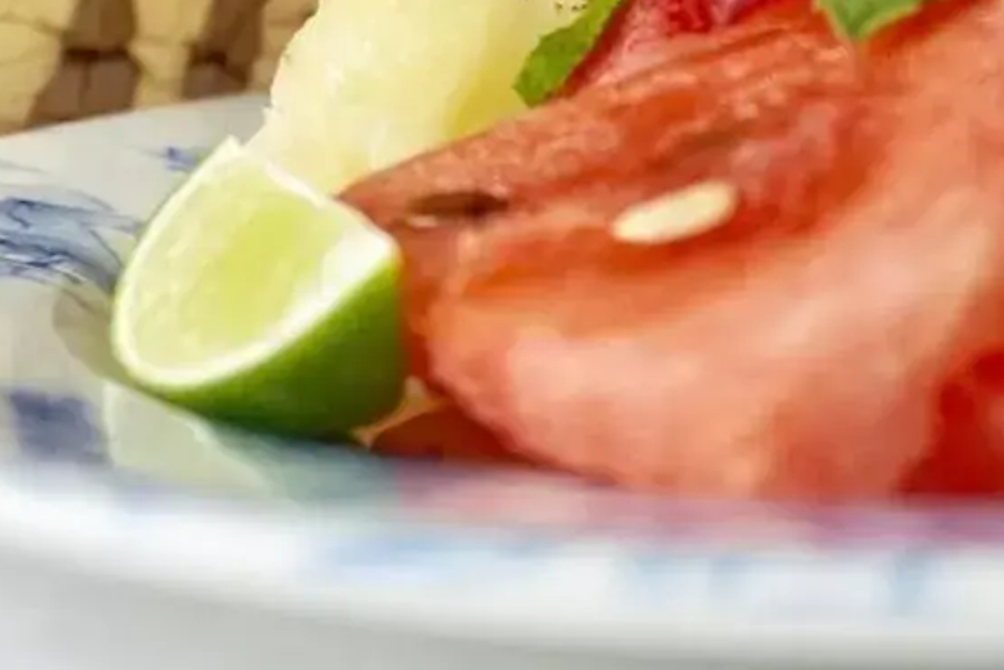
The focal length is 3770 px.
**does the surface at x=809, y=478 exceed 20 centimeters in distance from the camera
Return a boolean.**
true

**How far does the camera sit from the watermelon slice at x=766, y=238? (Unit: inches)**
~18.6 inches

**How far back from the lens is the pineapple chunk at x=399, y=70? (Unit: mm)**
~567 millimeters

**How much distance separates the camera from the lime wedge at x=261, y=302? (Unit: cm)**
~50.1 centimeters

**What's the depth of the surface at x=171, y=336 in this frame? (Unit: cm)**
~51.4 centimeters

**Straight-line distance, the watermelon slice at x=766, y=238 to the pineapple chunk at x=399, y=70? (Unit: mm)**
~111 millimeters

